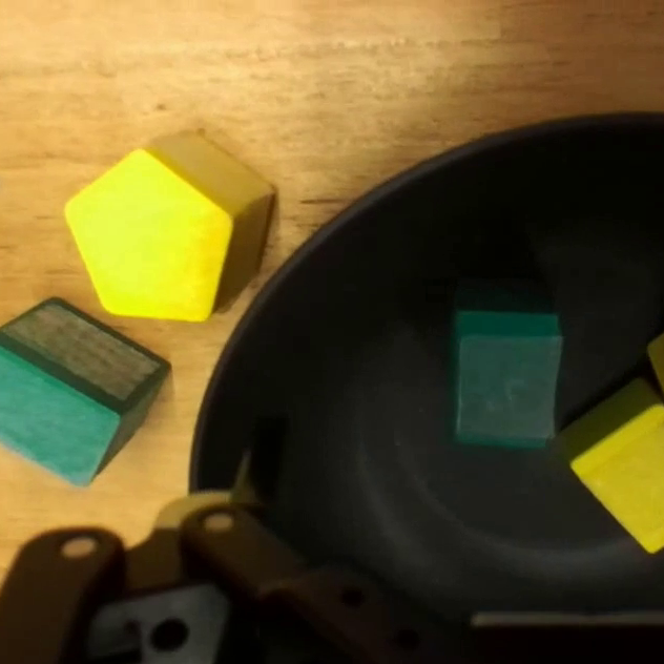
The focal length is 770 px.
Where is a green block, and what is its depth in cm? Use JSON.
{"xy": [63, 381], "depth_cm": 19.4}
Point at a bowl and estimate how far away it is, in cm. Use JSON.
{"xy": [651, 208], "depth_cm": 17.4}
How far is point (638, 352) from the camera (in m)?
0.204
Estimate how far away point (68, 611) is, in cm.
9.4
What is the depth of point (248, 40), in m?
0.192
